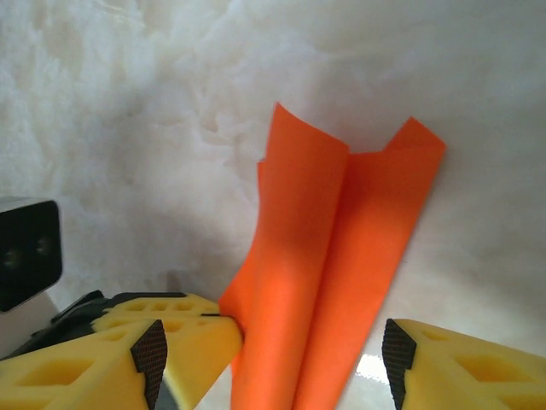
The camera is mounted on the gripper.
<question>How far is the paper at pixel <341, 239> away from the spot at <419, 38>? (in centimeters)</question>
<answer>7.4</answer>
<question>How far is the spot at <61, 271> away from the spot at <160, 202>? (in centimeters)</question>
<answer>6.4</answer>
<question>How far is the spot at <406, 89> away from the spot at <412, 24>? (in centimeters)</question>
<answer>2.1</answer>
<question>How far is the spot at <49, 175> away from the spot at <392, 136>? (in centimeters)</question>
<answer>31.7</answer>
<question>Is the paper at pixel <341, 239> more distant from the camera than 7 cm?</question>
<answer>yes</answer>
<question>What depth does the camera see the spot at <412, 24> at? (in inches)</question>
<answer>4.4</answer>
